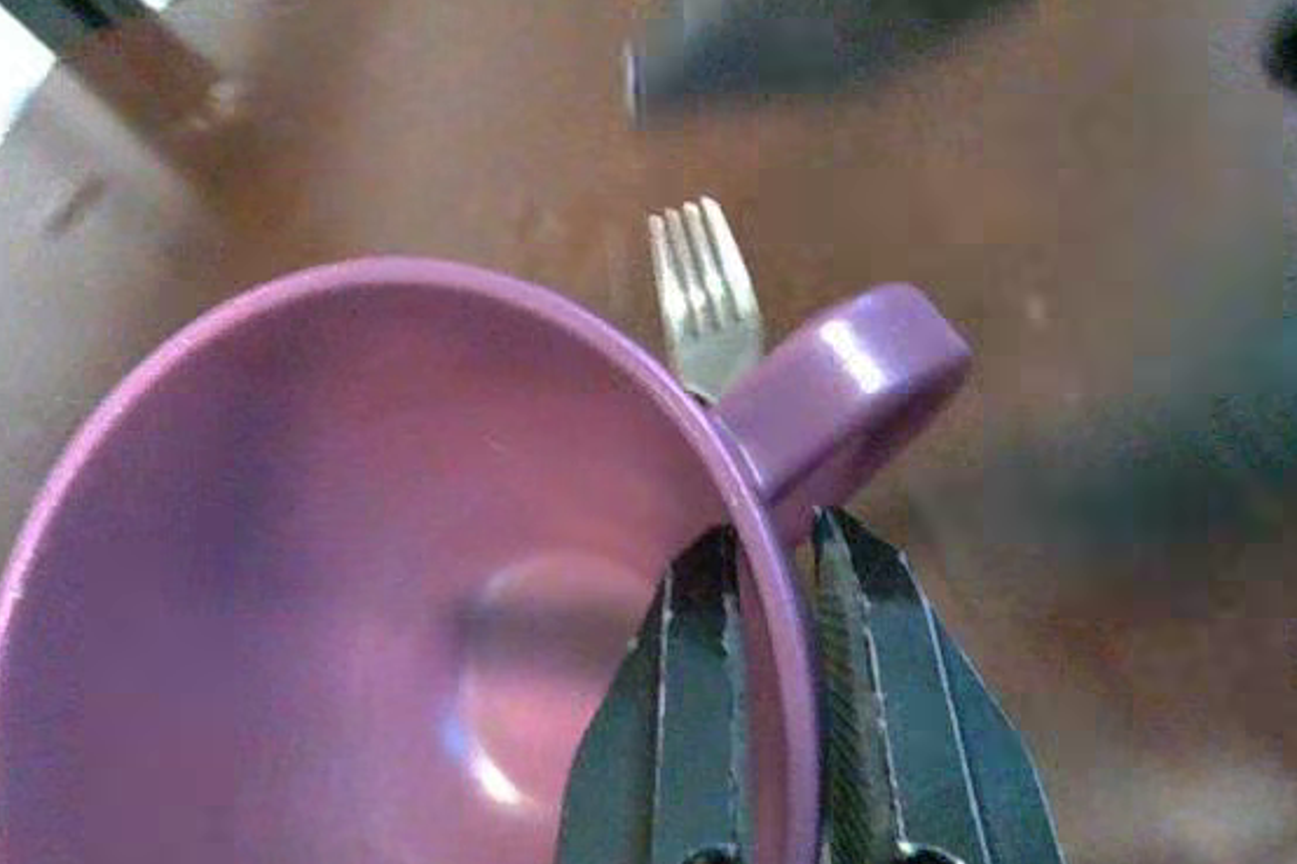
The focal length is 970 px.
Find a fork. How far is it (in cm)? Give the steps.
Position in the image: (703, 303)
Edge pixels: (660, 310), (752, 290)
Span in the image = √((752 - 660)² + (310 - 290)²) = 94 px
Real span ≈ 2.7 cm
Distance from the camera = focal length · real span / span in the image = 970 · 2.7 / 94 = 27.9 cm
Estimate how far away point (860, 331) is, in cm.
10.1
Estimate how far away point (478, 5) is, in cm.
43.0
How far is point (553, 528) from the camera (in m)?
0.147
